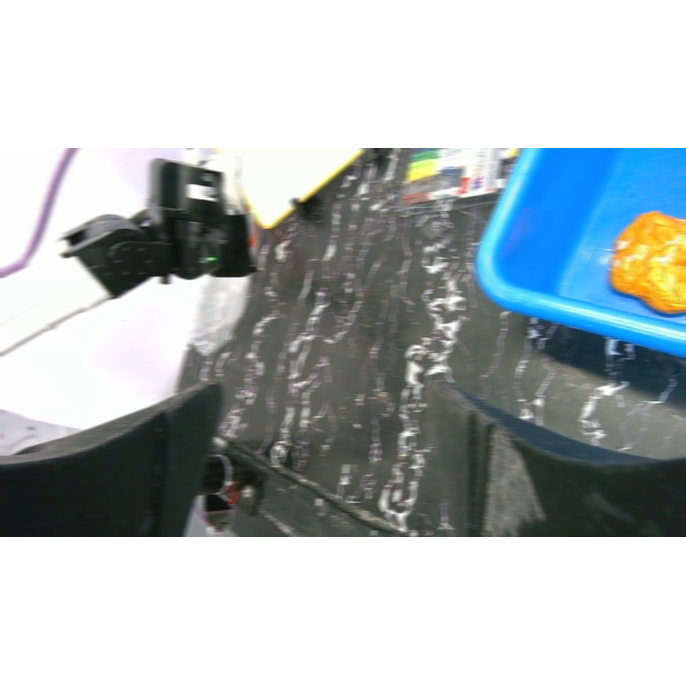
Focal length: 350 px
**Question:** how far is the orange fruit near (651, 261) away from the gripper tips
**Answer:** 12.2 inches

